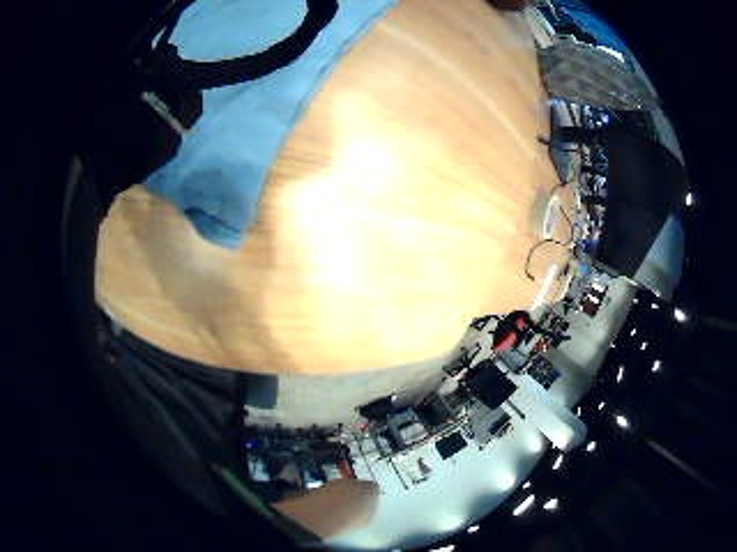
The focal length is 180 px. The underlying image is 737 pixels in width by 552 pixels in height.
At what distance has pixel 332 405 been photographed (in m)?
1.560

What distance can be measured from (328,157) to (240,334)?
0.150m

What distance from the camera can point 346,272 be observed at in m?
0.130

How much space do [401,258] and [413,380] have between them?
2434 millimetres

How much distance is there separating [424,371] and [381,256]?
2400 mm

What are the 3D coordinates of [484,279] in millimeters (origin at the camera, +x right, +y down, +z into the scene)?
(143, 36, 201)

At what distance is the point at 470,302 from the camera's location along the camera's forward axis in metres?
0.208

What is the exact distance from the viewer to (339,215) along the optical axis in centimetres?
11.3

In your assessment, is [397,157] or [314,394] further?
[314,394]

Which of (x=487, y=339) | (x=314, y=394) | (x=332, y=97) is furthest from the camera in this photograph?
(x=487, y=339)

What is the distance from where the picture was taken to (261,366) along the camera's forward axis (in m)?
0.134

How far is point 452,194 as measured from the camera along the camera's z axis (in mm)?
139

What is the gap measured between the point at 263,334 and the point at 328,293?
67mm

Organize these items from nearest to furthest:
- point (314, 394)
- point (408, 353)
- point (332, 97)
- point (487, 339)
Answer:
point (332, 97), point (408, 353), point (314, 394), point (487, 339)

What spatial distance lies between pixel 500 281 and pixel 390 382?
2014 millimetres

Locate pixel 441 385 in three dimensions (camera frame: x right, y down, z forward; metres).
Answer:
(1.118, 2.182, 2.335)

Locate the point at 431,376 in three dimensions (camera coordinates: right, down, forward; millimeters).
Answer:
(804, 1688, 2018)

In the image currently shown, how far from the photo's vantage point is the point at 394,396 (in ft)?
6.221

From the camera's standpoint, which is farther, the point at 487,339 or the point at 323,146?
the point at 487,339

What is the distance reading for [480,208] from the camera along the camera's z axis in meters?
0.156

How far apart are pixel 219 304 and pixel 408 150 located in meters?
0.177

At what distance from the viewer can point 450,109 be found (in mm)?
110
